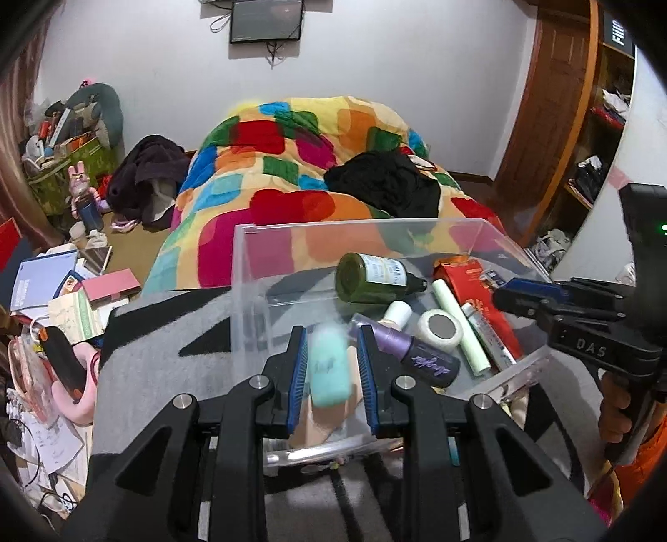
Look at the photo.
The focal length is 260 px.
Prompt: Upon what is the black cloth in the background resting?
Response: The black cloth is resting on the multicoloured cover.

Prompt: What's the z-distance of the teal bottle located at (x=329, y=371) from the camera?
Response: 105 mm

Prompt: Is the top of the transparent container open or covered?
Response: Open

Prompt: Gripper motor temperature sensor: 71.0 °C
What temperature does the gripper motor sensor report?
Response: The gripper motor sensor reports a temperature of 71.0 °C.

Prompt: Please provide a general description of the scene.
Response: The photograph shows a cluttered bedroom viewed from behind a pair of black gripper jaws, with a transparent container of assorted toiletries in the foreground. A brightly coloured, patchwork-like cover lies behind the container, and many miscellaneous items are piled along the left side. Shelving and a brown wooden door are visible on the right.

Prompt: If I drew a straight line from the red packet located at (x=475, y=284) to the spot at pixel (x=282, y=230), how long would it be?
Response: 200 mm

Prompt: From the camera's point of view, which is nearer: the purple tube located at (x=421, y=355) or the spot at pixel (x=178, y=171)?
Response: The purple tube located at (x=421, y=355)

